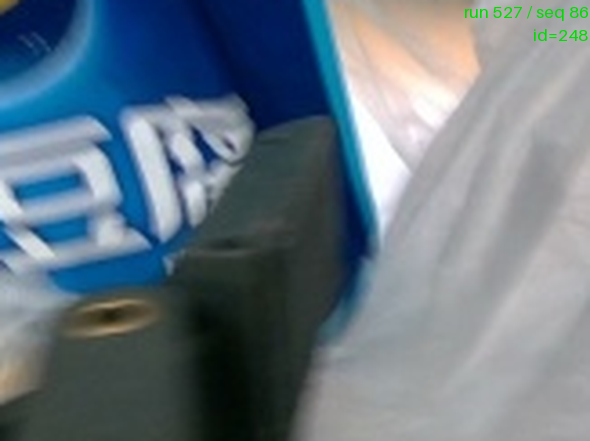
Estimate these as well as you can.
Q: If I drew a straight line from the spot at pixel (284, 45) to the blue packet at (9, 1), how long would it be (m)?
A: About 0.062 m
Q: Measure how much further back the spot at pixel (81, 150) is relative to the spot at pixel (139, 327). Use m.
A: About 0.135 m
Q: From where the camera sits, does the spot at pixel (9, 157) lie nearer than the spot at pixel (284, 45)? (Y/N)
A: N
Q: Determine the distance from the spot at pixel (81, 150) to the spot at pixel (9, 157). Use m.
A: About 0.018 m
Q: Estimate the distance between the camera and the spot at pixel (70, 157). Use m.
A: About 0.208 m
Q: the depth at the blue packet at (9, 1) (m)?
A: About 0.189 m
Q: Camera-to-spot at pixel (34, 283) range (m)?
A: About 0.227 m
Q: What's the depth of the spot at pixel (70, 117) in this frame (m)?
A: About 0.202 m
